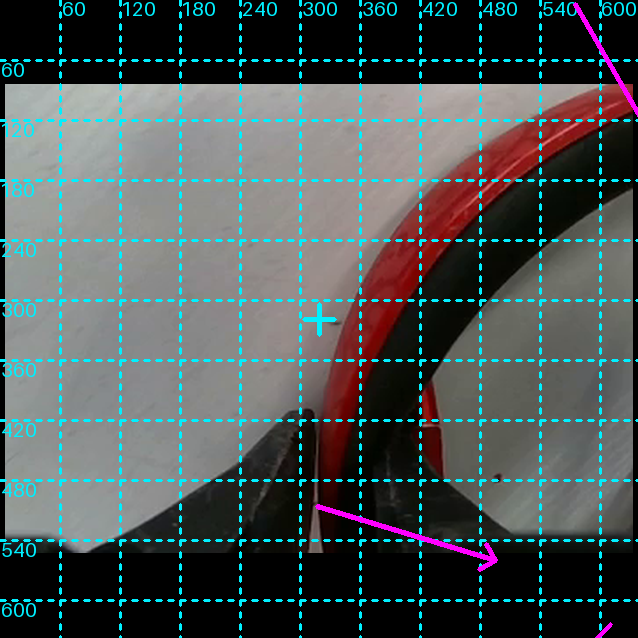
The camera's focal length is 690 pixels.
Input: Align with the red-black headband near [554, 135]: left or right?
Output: Right
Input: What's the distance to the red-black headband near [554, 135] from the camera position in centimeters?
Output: Roughly 11.5cm
